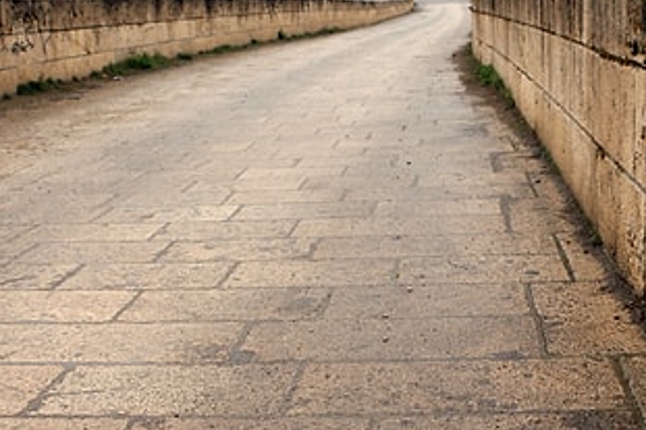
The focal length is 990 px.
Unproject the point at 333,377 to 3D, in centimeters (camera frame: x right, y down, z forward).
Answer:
(4, 52, 326)

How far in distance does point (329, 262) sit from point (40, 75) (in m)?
8.00

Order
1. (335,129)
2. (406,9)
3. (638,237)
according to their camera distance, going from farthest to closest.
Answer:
(406,9) > (335,129) > (638,237)

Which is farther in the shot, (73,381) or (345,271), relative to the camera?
(345,271)

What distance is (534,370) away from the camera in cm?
321

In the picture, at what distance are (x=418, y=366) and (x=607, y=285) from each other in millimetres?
1138

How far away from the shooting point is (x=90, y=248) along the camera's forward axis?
16.3 feet

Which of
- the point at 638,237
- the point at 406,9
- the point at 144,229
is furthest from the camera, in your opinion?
the point at 406,9

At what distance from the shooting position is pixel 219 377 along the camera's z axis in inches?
130

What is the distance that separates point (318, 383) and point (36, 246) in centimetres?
232

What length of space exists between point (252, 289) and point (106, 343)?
75 cm

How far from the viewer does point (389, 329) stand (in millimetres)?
3676

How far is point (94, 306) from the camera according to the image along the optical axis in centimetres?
409

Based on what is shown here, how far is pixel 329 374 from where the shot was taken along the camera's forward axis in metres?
3.28

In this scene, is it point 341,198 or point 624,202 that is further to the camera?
point 341,198

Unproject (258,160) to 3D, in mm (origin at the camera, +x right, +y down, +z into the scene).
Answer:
(-469, -402, 7380)

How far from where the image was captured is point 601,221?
4.63 metres

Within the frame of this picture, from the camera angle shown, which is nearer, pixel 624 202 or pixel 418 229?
pixel 624 202

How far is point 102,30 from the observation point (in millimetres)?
13389

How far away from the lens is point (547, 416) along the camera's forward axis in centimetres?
287

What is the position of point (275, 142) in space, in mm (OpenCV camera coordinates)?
(-389, -603, 8229)

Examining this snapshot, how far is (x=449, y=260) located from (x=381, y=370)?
1.33 metres

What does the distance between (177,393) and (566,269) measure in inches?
74.9
